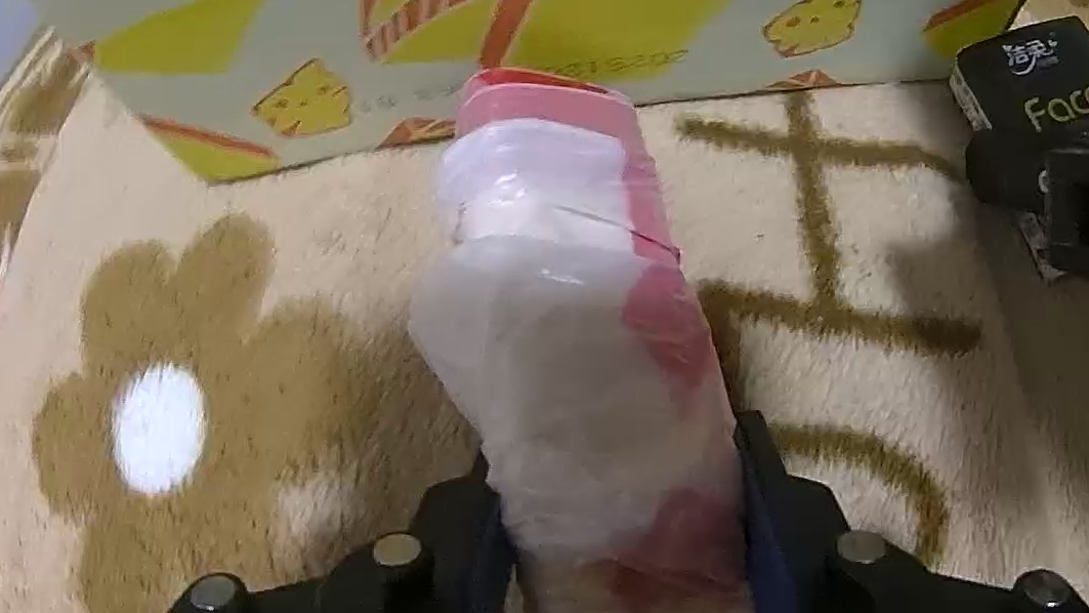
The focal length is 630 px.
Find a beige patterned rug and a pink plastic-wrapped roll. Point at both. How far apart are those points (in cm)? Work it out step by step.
Beige patterned rug: at (226, 336), depth ≈ 13.8 cm
Pink plastic-wrapped roll: at (591, 419), depth ≈ 9.5 cm
Offset across the image ≈ 9.7 cm
Depth offset = 13.8 - 9.5 = 4.3 cm
Distance = √(offset across the image² + depth offset²) = √(9.7² + 4.3²) = 10.6 cm
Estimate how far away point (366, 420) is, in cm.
12.9
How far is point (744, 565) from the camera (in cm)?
9.4
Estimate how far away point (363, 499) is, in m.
0.121
